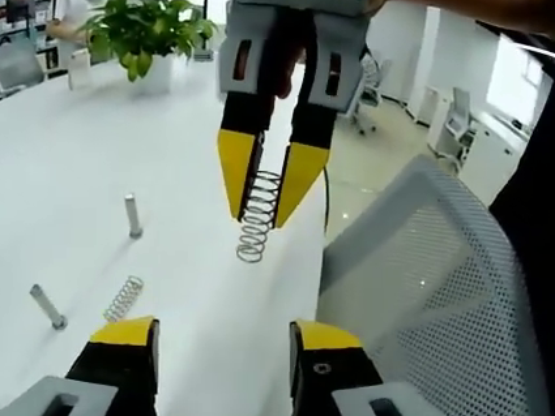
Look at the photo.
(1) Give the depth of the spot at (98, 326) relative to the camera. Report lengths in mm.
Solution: It's 193 millimetres away.
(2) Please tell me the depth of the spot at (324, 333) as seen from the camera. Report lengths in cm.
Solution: Around 9.6 centimetres.
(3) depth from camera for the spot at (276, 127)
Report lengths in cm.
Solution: It's 62.5 centimetres away.
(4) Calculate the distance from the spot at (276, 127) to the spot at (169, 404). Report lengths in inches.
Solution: Around 22.9 inches, point to point.
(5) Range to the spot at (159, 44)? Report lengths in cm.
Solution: Close to 59.4 centimetres.
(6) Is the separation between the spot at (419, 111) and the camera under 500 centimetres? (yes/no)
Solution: Yes.
